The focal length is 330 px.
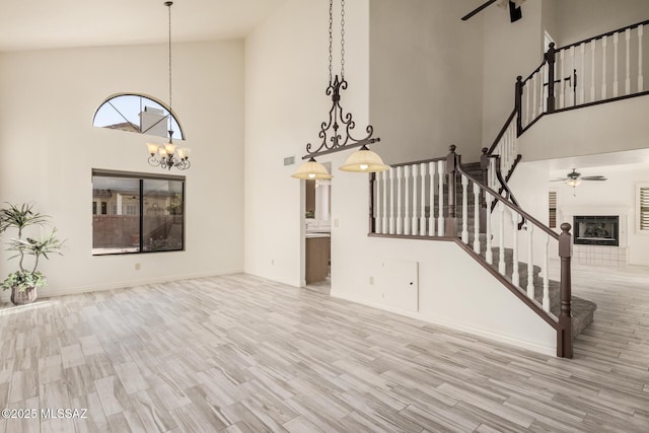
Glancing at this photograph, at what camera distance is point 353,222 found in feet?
16.8

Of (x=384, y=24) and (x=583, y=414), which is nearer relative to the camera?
(x=583, y=414)

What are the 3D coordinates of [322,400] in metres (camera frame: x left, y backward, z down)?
(0.01, -2.40, 1.33)

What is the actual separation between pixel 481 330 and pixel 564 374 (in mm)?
926

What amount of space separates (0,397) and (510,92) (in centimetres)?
877

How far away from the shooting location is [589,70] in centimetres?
664

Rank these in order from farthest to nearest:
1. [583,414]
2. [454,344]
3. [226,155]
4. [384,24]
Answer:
[226,155] > [384,24] > [454,344] > [583,414]

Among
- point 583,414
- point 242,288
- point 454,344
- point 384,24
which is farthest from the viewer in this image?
point 242,288

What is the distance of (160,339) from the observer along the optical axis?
142 inches

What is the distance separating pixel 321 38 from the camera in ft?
18.6

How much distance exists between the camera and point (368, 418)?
2178 mm

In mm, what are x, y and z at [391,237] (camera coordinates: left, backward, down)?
(-927, -4531, 293)

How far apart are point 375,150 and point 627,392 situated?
373cm

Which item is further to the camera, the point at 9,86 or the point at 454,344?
the point at 9,86

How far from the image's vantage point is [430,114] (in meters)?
5.94

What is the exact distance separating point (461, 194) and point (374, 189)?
1.80 meters

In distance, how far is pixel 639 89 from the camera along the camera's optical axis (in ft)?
14.6

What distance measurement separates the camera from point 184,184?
7020mm

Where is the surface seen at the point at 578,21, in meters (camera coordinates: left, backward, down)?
(-5.51, -7.15, -4.22)

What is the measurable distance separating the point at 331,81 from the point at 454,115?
9.65 feet

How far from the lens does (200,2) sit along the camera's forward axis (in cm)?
530

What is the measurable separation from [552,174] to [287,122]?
7642 millimetres

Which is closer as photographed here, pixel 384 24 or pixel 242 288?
pixel 384 24
